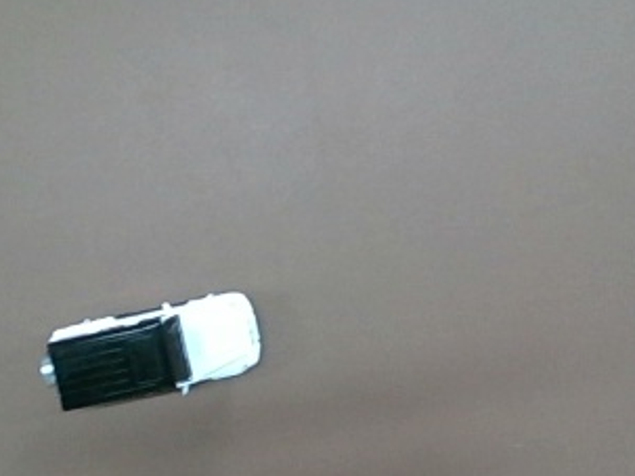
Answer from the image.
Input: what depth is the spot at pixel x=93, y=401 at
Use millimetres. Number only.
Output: 477
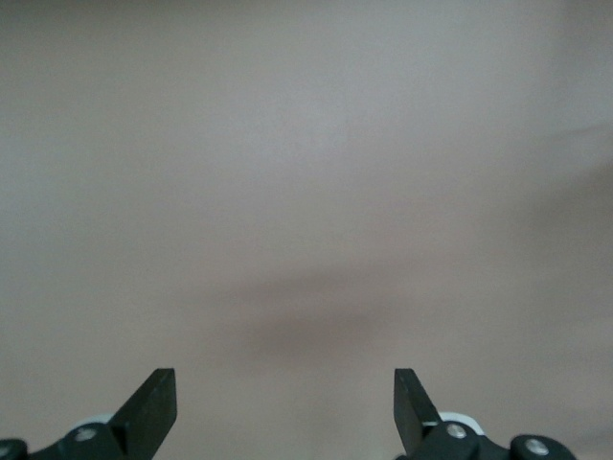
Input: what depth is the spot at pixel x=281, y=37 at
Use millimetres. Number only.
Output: 579
